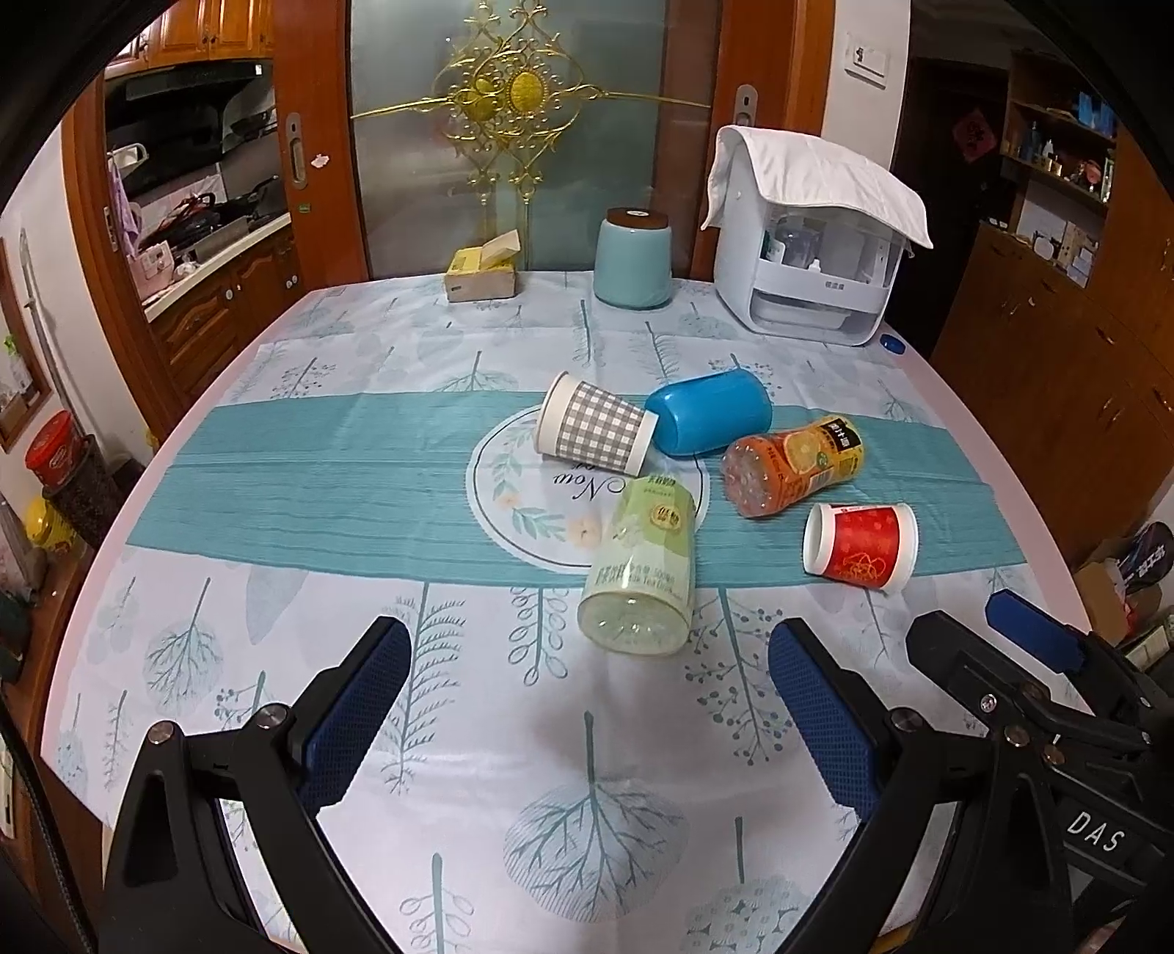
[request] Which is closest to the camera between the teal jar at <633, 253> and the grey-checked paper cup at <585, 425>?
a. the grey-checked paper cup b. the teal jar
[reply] a
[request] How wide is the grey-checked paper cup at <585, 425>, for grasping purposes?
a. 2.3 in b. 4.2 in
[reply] a
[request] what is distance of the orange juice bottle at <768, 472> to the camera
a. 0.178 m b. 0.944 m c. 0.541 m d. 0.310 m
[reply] d
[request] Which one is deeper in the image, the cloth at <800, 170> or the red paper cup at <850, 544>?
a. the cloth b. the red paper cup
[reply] a
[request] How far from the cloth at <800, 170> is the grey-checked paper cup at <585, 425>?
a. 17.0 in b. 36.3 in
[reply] a
